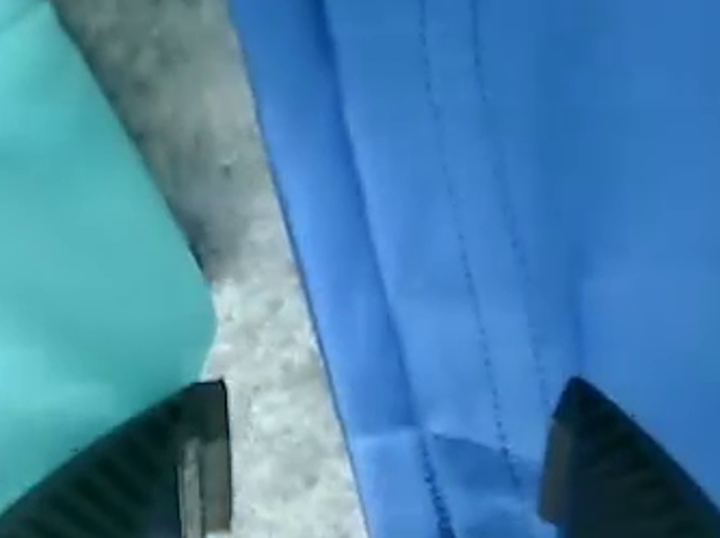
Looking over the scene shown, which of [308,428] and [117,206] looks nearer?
[117,206]

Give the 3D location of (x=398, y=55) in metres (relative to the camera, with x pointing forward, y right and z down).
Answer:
(0.117, 0.005, -0.026)

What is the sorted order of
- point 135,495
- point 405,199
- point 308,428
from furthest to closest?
point 308,428 > point 405,199 > point 135,495

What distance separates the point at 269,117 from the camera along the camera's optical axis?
0.393ft

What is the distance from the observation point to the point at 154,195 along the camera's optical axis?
120 millimetres

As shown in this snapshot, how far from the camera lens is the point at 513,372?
142 mm

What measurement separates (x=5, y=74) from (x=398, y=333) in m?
0.063

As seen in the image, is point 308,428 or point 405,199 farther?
point 308,428

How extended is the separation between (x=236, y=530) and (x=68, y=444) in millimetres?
59

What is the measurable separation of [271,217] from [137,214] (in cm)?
2.0

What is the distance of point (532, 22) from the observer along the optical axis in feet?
0.391

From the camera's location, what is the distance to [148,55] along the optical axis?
11.5cm

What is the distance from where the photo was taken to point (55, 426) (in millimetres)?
110

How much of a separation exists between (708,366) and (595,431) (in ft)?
0.115

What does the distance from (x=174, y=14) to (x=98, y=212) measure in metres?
0.025

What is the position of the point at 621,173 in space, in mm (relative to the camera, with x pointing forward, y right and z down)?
(129, 34, -12)

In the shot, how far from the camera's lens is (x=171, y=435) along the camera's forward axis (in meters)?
0.117

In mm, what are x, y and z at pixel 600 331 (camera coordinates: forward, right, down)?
(138, 33, 9)

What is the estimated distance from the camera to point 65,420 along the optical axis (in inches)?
4.39

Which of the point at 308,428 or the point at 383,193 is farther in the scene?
the point at 308,428

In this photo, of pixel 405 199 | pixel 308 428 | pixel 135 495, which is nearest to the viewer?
pixel 135 495

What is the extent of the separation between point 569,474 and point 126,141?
6.4cm

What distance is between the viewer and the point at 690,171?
0.130 m
